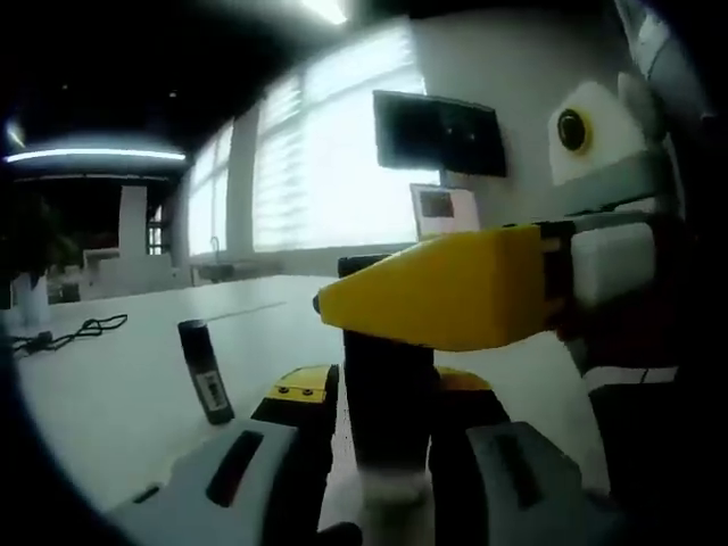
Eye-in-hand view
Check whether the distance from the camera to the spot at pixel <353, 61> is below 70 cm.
No.
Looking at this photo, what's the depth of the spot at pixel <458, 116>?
~90.4 cm.
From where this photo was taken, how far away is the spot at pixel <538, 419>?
~11.5 cm.
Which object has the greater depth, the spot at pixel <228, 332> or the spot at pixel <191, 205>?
The spot at pixel <191, 205>.
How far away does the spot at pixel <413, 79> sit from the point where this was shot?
~126.6 cm.
